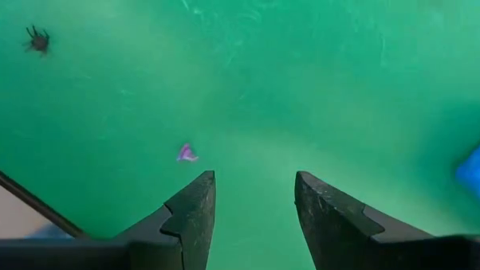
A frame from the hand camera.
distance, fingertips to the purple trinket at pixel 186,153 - 21.1 centimetres
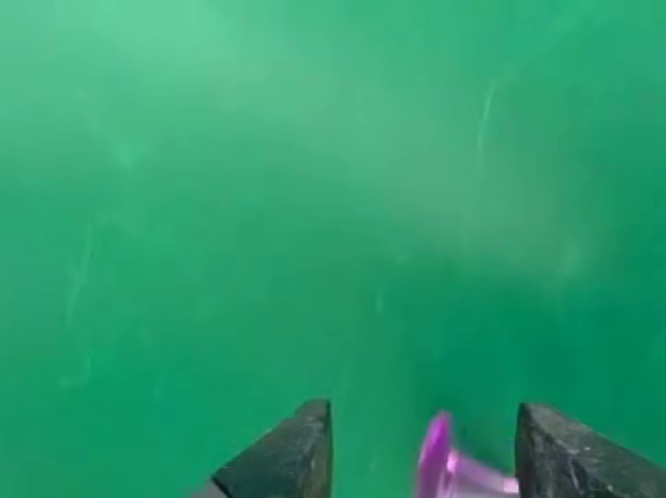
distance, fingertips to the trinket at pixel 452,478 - 2.0 centimetres
